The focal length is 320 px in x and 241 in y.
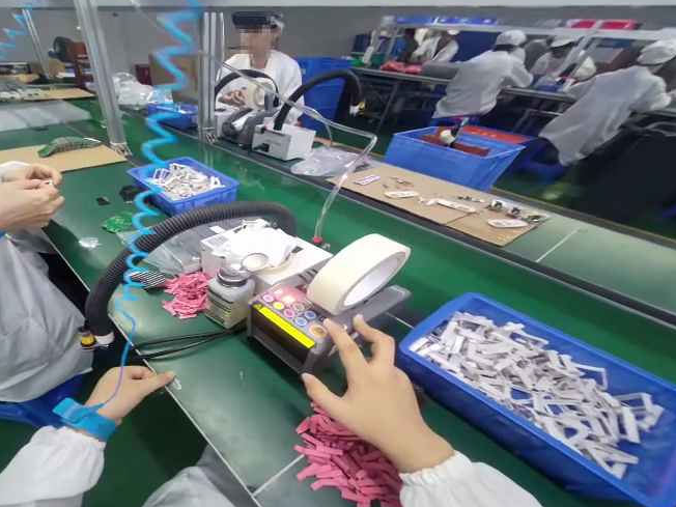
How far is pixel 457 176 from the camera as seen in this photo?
218.4 centimetres

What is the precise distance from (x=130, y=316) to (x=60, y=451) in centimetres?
24.1

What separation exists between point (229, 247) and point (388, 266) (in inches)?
8.27

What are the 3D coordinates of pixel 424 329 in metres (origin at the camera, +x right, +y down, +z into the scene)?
(0.104, 0.130, 0.465)

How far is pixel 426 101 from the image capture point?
214.43 inches

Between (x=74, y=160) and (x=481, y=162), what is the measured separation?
1.886 metres

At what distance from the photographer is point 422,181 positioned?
1124 mm

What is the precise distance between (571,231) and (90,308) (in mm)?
1122

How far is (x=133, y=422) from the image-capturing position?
82.2cm

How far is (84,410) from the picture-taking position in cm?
24.0

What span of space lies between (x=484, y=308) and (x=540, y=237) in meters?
0.517

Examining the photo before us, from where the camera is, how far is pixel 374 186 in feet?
3.317

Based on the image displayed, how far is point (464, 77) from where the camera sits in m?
3.618

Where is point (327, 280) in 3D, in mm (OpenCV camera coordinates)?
(-10, 34, 313)

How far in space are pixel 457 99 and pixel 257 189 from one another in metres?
3.123

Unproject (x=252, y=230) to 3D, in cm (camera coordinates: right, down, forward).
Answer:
(-12.2, -4.6, 47.0)

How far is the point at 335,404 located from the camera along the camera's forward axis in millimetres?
295

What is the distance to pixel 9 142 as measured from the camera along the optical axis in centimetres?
90.3
